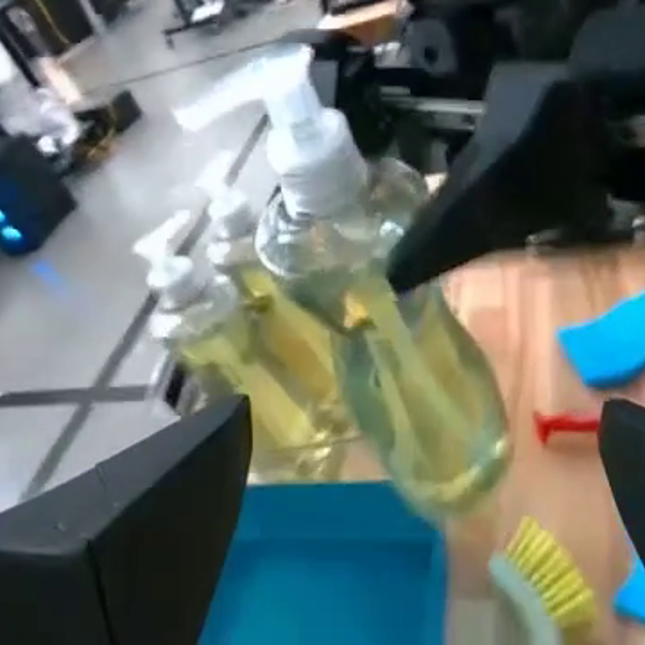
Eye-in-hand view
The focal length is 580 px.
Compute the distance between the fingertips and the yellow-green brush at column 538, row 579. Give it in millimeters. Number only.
314
